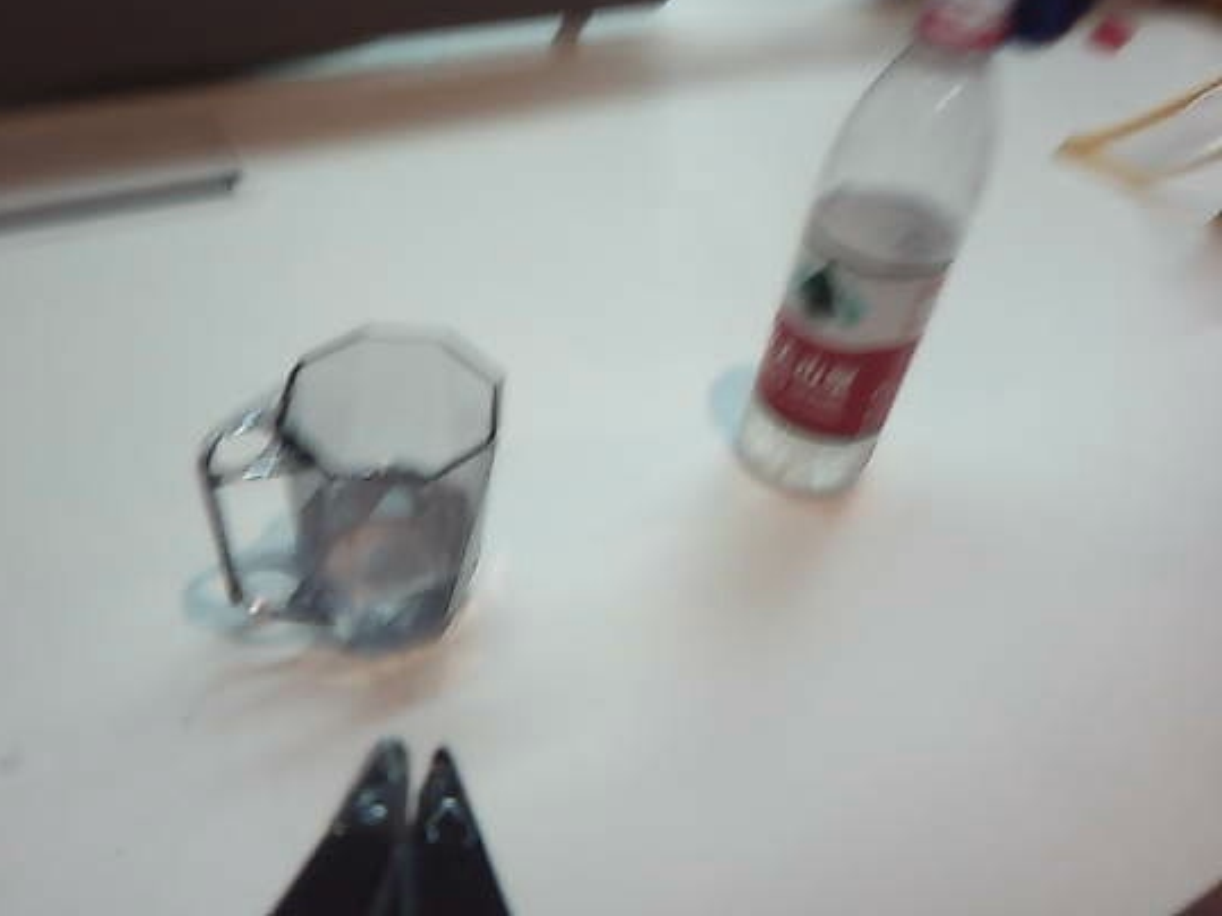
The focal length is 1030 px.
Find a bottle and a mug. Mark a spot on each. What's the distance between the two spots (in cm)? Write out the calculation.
Bottle: pixel (907, 162), depth ≈ 39.4 cm
Mug: pixel (377, 429), depth ≈ 41.4 cm
Difference in the image plane ≈ 23.0 cm
Depth difference = 41.4 − 39.4 = 2.0 cm
Straight-line distance = √(difference in the image plane² + depth difference²) = √(23.0² + 2.0²) = 23.1 cm
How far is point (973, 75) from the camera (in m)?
0.38
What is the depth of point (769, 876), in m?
0.35
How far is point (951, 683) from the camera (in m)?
0.42
